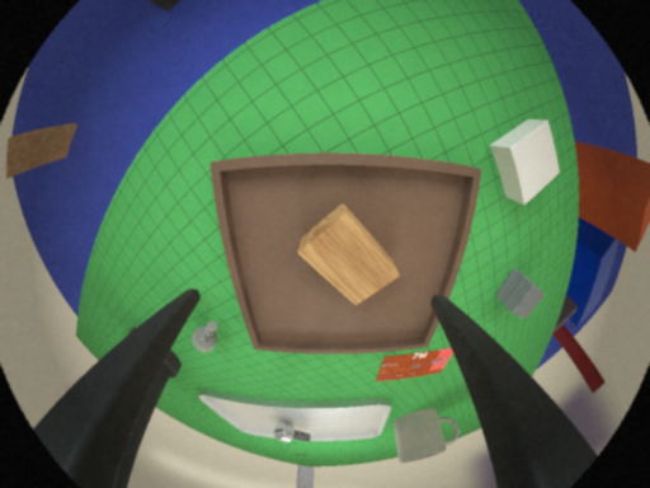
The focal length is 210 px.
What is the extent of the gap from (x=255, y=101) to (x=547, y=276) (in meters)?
0.318

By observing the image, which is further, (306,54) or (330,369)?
(330,369)

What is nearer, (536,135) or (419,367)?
(536,135)

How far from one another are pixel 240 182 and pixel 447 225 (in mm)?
131

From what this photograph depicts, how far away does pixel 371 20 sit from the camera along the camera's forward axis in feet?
0.239

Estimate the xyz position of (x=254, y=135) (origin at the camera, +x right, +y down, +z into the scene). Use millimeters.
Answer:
(-40, -61, 106)

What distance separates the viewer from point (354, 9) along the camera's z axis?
6.9cm

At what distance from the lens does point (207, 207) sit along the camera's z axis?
0.125 metres

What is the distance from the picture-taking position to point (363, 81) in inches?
3.62

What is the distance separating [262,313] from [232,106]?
147mm

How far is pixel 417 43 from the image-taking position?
0.078 metres

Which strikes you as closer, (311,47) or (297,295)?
(311,47)

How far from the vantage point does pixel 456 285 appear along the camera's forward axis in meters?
0.149

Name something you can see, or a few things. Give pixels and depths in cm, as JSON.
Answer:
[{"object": "card", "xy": [413, 365], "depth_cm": 19.6}, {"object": "block", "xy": [348, 256], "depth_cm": 11.2}, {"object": "tray", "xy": [385, 206], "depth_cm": 12.0}, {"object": "bolt", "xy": [205, 337], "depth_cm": 15.8}]

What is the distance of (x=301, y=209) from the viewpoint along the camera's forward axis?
4.79 inches

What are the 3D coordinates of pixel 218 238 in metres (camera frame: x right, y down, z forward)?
(-0.072, -0.004, 0.134)

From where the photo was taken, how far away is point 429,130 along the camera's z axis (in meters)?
0.102

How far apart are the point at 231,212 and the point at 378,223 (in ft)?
0.294
